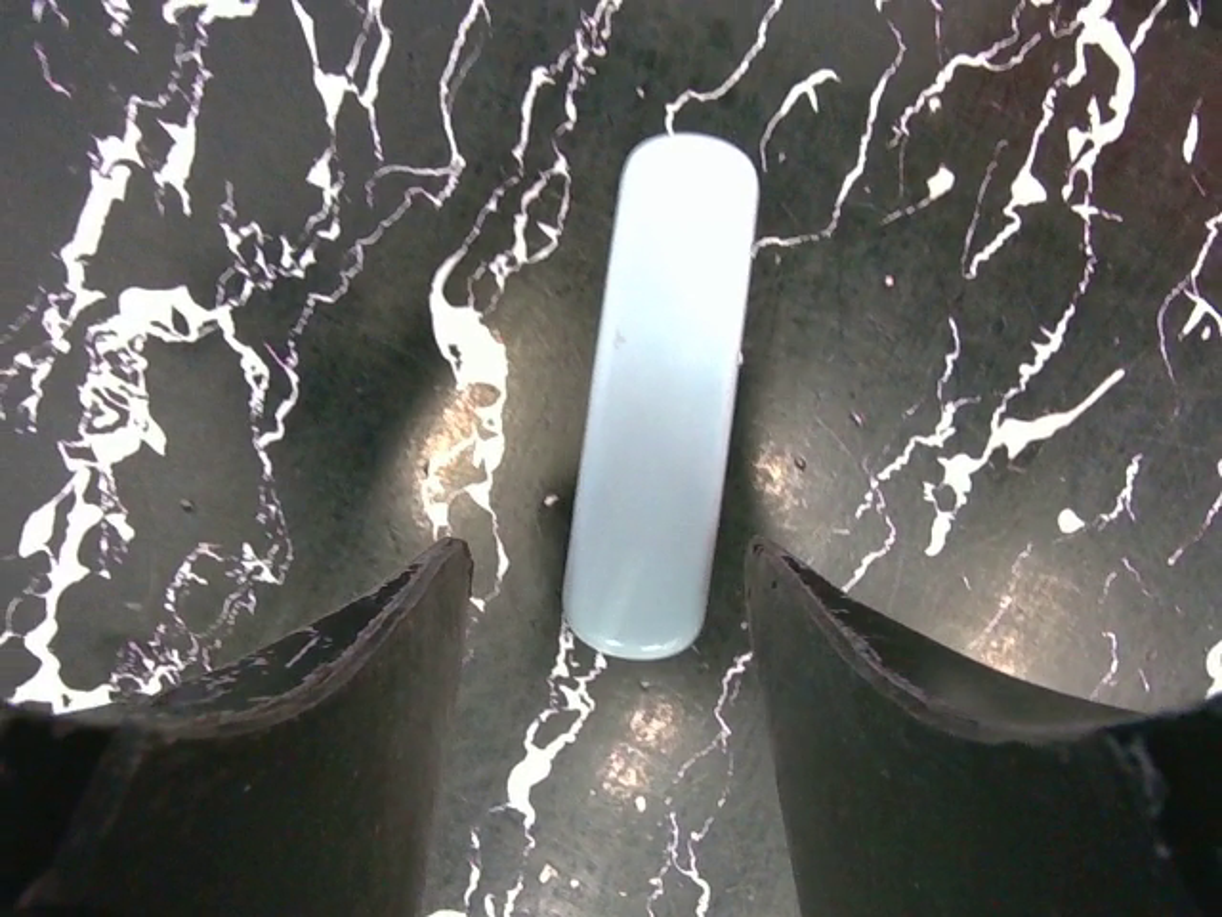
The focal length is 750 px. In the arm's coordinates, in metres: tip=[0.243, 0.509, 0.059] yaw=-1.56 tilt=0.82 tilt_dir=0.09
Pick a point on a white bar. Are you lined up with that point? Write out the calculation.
White bar: pixel (659, 314)
Spot straight below the gripper: (625, 532)
Error right in the picture ≈ 0.011 m
Error up in the picture ≈ 0.048 m
Picture right, in the arm's axes = (cos(yaw), sin(yaw)) = (cos(-1.56), sin(-1.56)) = (0.011, -1.000)
Picture up, in the arm's axes = (-sin(yaw), cos(yaw)) = (1.000, 0.011)
Move = error right × picture right + error up × picture up = 0.011 × (0.011, -1.000) + 0.048 × (1.000, 0.011) = (0.048, -0.010) m
Target = tip + move = (0.243, 0.509) + (0.048, -0.010) = (0.291, 0.499) m
Distance to move = √(0.048² + (-0.010)²) = 0.049 m
Lined up (within 0.02 m)? 0.049 ≥ 0.02, so no
